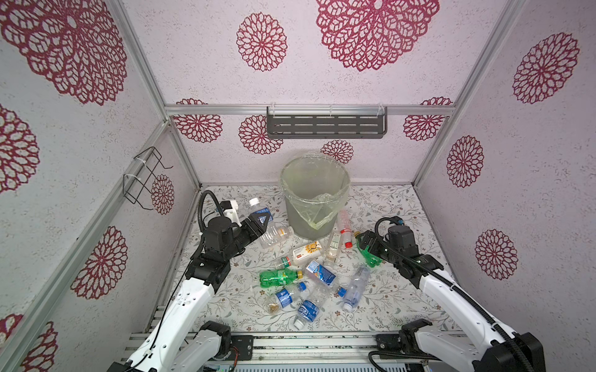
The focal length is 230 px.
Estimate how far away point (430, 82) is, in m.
0.887
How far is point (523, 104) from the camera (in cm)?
68.9
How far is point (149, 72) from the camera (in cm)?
82.8
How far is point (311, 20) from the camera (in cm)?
73.5
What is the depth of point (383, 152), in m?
1.144
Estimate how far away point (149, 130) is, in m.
0.879
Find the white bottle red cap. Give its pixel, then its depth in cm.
(343, 220), 102.0 cm
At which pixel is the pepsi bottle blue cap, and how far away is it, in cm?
(283, 298), 80.5 cm
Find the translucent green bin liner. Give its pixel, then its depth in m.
(310, 181), 0.972 m
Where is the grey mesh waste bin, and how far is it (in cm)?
(315, 193), 80.9 cm
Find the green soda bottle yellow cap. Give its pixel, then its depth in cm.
(283, 276), 85.6 cm
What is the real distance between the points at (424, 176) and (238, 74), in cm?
101.1
